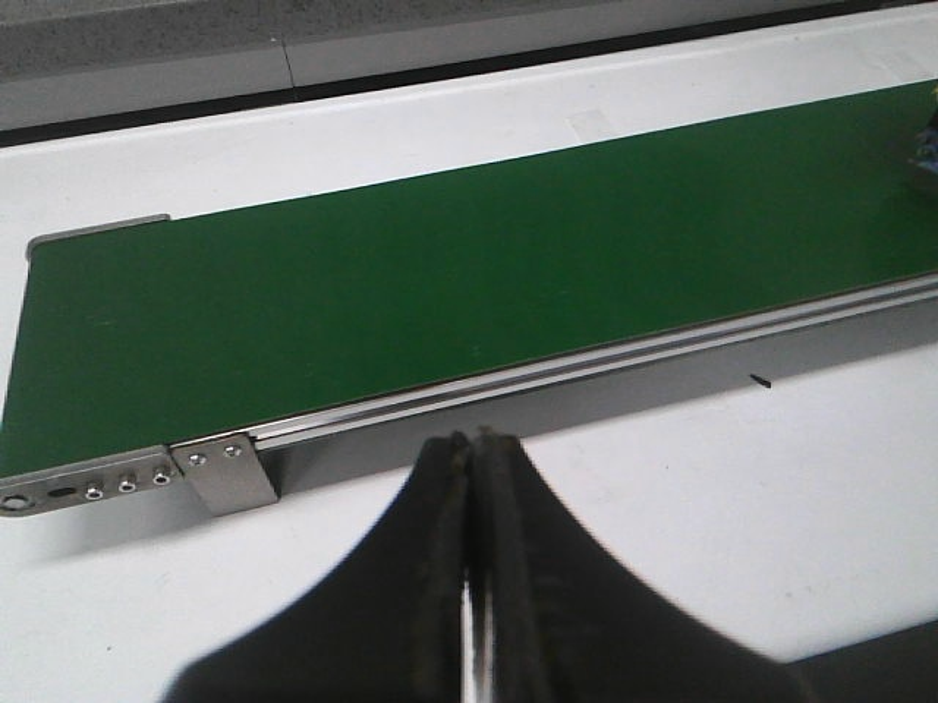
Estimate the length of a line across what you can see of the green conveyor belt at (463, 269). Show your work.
True span ≈ 48.8 cm
Edges: (15, 362), (908, 177)
Span in pixels = √((908 - 15)² + (362 - 177)²) = 912 px
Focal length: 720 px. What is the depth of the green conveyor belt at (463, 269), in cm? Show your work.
Depth = focal length · true span / span in pixels = 720 · 48.8 / 912 = 38.5 cm
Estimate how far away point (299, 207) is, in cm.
41.9
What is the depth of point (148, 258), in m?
0.395
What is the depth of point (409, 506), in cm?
9.4
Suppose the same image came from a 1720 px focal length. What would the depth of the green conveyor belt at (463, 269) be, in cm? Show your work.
Depth = focal length · true span / span in pixels = 1720 · 48.8 / 912 = 92.0 cm
